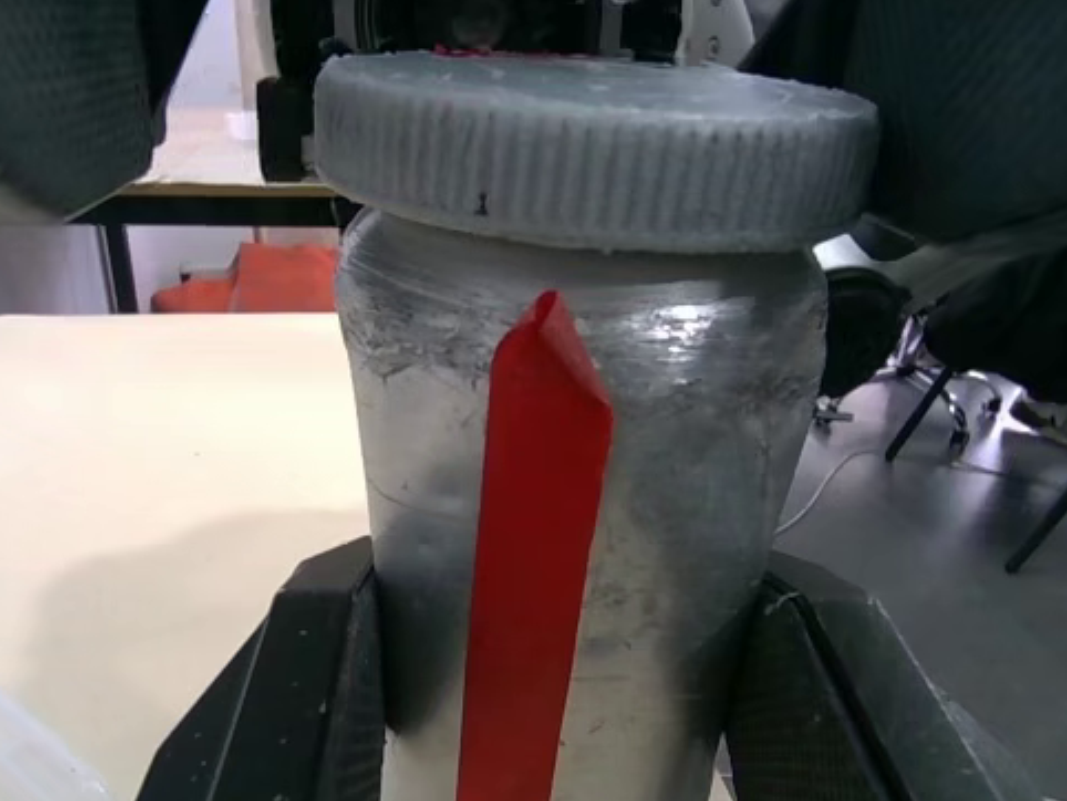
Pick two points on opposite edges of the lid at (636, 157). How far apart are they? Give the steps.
Actual size ≈ 4.4 cm
Edges: (314, 140), (869, 170)
Size in pixels = √((869 - 314)² + (170 - 140)²) = 556 px
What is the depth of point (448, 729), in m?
0.08
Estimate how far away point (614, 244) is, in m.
0.06
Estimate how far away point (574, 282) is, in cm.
6.3
